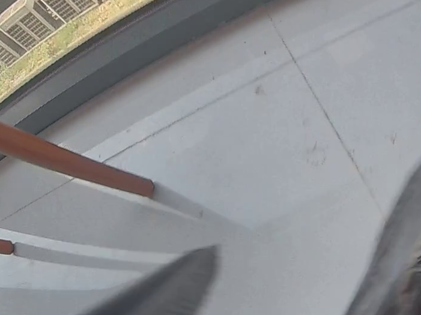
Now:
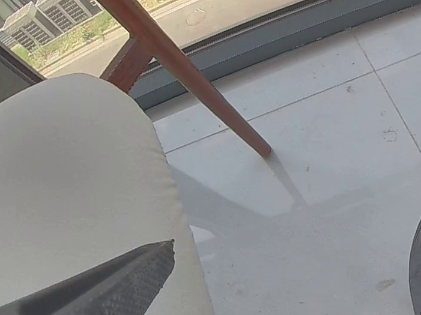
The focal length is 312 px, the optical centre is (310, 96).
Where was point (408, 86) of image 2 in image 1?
[341, 78]
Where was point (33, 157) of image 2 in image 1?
out of view
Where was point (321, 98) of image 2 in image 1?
[220, 107]
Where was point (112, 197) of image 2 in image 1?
out of view
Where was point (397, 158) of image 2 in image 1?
[327, 189]
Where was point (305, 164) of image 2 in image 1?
[198, 205]
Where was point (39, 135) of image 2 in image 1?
out of view
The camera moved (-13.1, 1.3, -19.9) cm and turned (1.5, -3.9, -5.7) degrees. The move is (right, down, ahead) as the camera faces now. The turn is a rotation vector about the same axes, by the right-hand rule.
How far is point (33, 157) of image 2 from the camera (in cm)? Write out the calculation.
Same point in image 1: out of view, so can't triangulate
Depth by eye: about 17.9 cm
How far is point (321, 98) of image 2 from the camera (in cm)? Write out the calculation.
Same point in image 1: (220, 107)
Lens distortion: small
Corrected for the turn = (220, 107) rotated by (-1.5, 3.9, 5.7) degrees = (241, 107)
Parallax in x = 241 - 321 = -80 px
Pixels from centre = 241 - 310 = -69 px
Depth = (focal length * move right - pixels from centre * move ahead) / parallax = (312 * (-13.1) - (-69) * (-19.9)) / (-80) = (-4087.2 - 1373.1) / (-80) = -5460.3 / (-80) = 68.3 cm
